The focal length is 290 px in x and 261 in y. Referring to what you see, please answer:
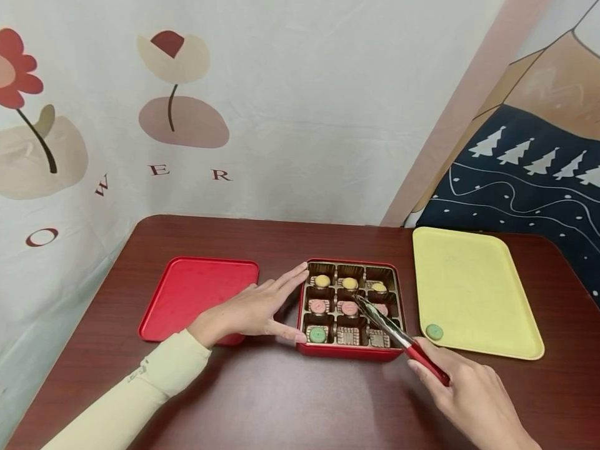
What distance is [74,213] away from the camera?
483 mm

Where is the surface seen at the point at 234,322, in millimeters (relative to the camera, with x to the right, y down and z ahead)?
(-93, 155, 429)

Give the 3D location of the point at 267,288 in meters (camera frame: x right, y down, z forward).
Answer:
(-0.055, 0.119, 0.506)

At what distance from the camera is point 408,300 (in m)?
0.578

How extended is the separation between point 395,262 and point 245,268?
0.319m

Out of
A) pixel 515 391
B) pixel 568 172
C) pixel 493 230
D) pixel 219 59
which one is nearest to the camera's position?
pixel 219 59

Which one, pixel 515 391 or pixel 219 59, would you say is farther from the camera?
pixel 515 391

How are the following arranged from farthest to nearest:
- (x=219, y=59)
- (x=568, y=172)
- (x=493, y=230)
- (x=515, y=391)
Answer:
1. (x=493, y=230)
2. (x=568, y=172)
3. (x=515, y=391)
4. (x=219, y=59)

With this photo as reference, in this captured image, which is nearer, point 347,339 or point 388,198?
point 347,339

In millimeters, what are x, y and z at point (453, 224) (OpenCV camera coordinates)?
(383, 0, 713)

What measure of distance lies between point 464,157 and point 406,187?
0.126m

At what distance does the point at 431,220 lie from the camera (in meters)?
0.701

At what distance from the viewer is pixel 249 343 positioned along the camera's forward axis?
52.4 centimetres

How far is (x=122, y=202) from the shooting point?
0.612 metres

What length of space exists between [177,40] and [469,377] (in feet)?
1.988

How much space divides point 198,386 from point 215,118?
1.583 ft

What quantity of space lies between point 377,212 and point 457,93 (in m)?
0.313

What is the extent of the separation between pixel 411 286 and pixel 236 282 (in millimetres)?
356

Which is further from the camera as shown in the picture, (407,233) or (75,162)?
(407,233)

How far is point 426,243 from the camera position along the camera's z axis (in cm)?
66.8

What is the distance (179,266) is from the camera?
0.614m

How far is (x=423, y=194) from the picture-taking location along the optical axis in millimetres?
614

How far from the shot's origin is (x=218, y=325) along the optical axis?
0.418 metres
